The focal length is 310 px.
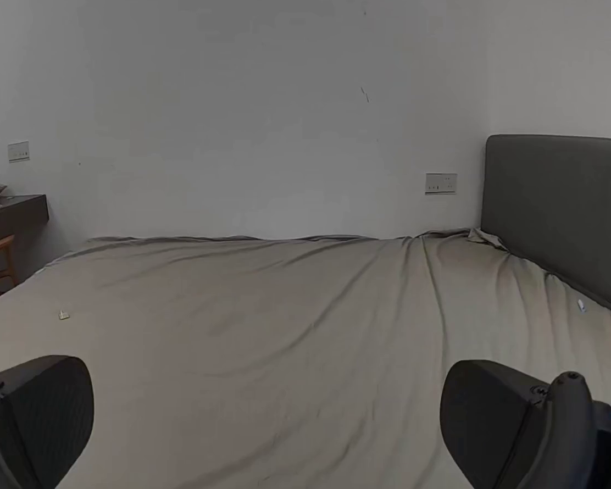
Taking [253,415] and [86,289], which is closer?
[253,415]

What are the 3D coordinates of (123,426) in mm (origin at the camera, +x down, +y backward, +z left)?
(316, -408, 290)

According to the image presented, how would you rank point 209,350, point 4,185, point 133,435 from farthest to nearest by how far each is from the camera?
point 4,185
point 209,350
point 133,435

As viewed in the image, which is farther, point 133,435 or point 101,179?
point 101,179

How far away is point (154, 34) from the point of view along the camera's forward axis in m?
1.068

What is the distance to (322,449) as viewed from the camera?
0.419 meters

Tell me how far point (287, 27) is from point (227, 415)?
1390 mm

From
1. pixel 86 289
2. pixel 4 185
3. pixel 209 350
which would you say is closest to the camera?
pixel 209 350

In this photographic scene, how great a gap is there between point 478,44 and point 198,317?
1703 mm

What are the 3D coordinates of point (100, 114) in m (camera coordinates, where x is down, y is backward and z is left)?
(-0.595, -1.158, 0.955)

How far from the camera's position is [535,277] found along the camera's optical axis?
0.936m

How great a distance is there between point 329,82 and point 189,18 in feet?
2.289

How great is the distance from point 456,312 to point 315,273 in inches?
18.69

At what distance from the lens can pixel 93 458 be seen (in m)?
0.330

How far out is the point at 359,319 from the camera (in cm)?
78.4

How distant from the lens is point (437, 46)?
3.937 ft

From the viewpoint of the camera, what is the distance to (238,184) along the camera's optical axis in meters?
1.339

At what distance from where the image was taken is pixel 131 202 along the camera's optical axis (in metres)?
1.313

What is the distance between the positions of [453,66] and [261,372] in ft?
4.917

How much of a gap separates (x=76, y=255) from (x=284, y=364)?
106.8cm

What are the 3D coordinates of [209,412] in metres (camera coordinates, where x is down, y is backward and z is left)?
(0.294, -0.476, 0.156)

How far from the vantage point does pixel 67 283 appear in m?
0.858

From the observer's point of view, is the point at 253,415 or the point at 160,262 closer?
the point at 253,415
